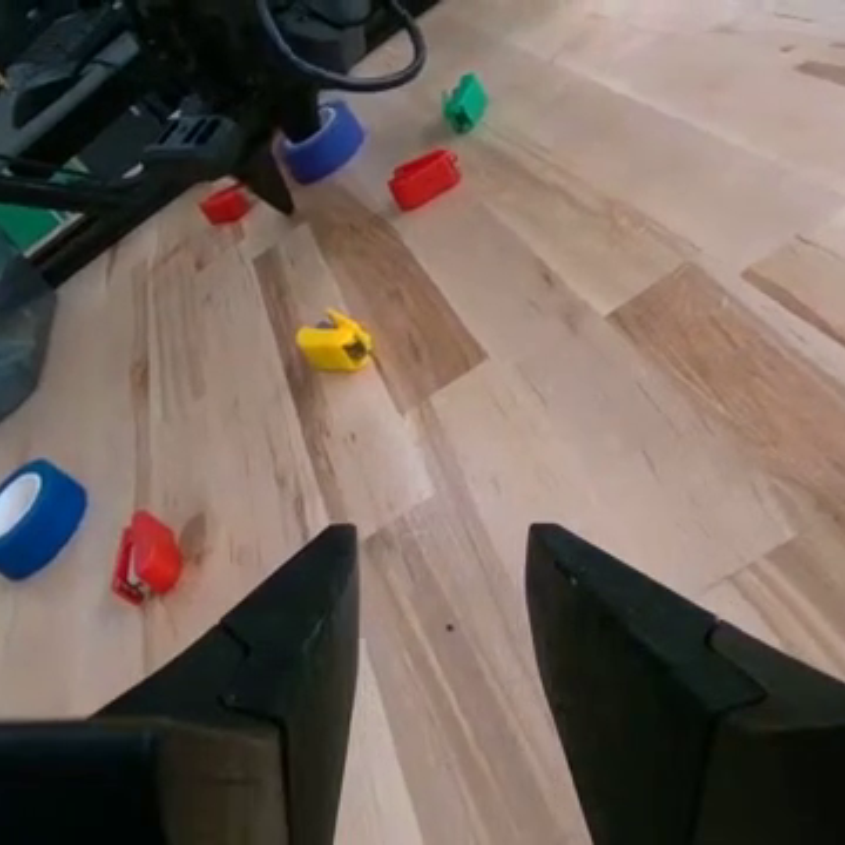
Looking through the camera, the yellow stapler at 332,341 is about 35.2 centimeters away.
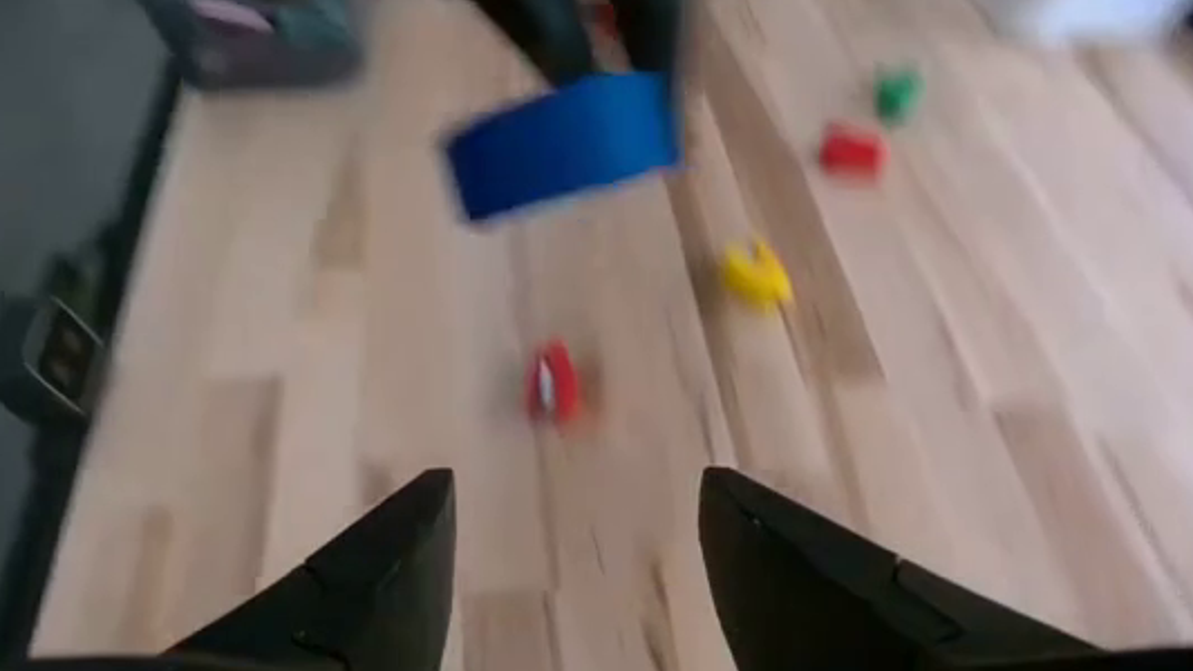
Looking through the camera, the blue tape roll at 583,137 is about 17.2 centimeters away.
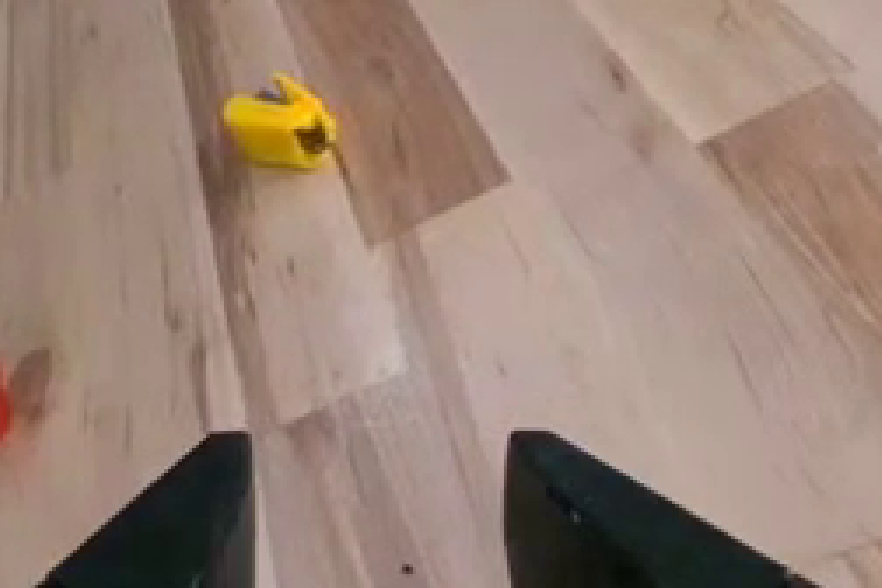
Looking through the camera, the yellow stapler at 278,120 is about 35.0 centimeters away.
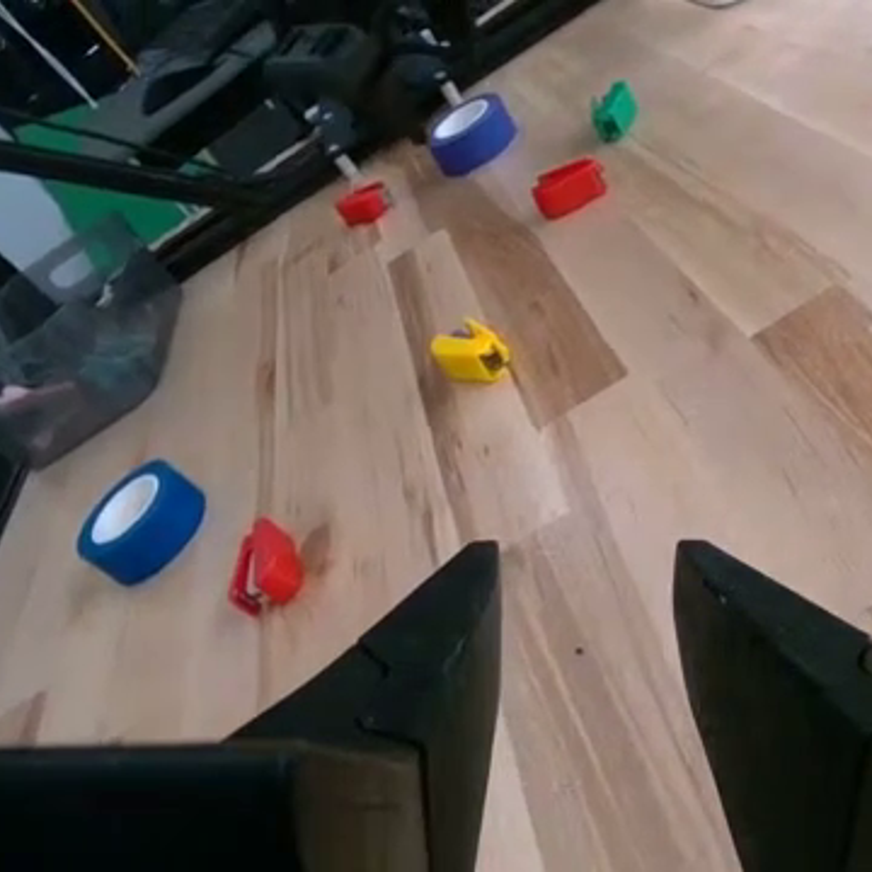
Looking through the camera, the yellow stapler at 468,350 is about 35.2 centimeters away.
